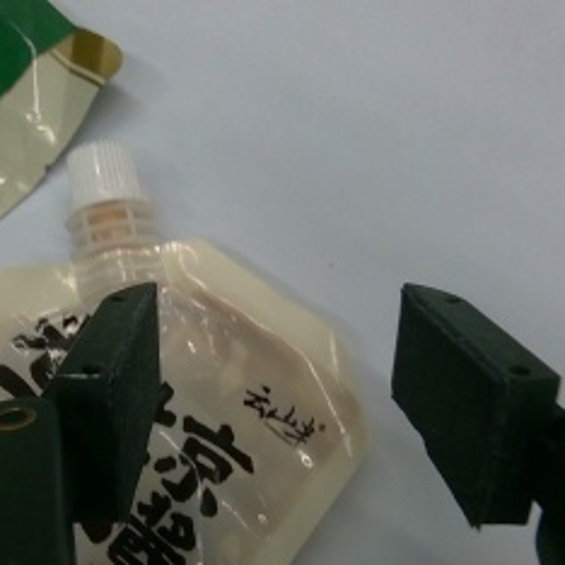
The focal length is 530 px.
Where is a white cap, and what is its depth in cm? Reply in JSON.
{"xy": [100, 162], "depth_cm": 14.7}
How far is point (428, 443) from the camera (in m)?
0.09
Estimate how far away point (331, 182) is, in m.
0.15
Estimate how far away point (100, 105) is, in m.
0.16
